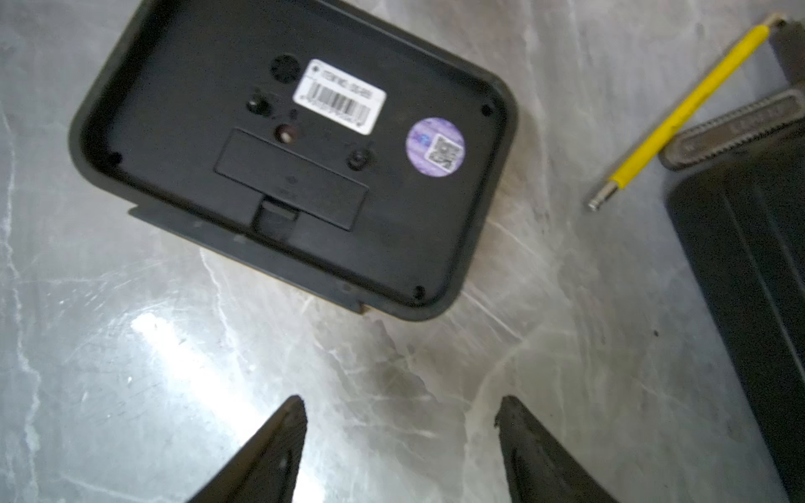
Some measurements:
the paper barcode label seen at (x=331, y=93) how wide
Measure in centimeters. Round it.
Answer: 2 centimeters, roughly.
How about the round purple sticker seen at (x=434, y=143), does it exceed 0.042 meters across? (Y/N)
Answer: N
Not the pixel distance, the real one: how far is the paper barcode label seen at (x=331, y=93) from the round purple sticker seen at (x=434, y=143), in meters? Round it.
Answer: About 0.05 meters apart.
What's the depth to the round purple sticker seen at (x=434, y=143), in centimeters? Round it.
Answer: Estimated at 11 centimeters.
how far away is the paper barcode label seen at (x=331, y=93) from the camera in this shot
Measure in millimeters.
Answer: Approximately 112 millimeters.
